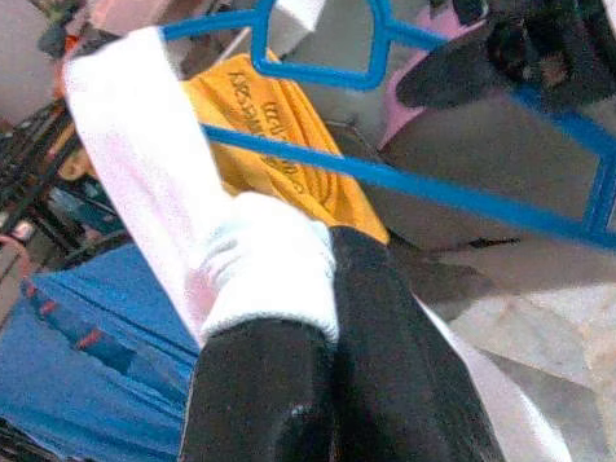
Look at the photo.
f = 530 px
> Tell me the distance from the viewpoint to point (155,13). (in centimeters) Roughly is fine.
114 cm
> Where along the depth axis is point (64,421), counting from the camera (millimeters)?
739 mm
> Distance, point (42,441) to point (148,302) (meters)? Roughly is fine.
0.26 m
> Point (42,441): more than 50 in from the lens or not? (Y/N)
N
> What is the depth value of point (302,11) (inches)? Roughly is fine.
44 in
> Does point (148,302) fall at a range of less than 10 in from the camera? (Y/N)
N
